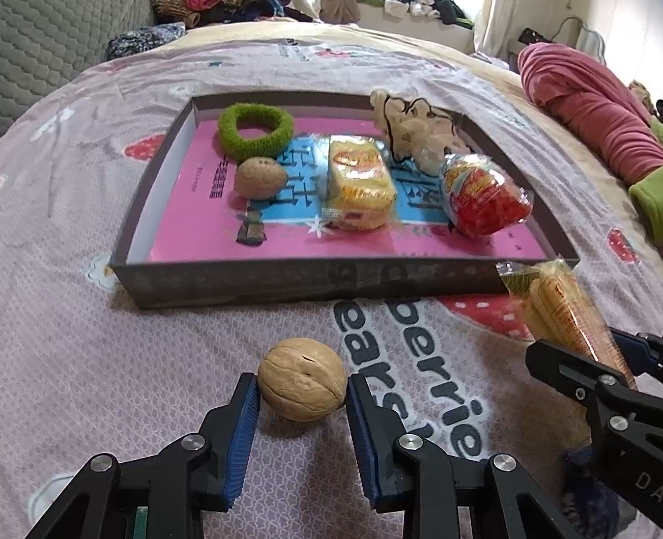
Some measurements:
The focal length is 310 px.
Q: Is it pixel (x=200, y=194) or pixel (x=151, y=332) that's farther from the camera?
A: Of pixel (x=200, y=194) and pixel (x=151, y=332), the one farther from the camera is pixel (x=200, y=194).
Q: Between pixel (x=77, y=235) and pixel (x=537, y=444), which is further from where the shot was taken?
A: Checking pixel (x=537, y=444) against pixel (x=77, y=235), the farther from the camera turns out to be pixel (x=77, y=235).
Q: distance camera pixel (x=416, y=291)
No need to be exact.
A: The distance between the lens and pixel (x=416, y=291) is 18 cm.
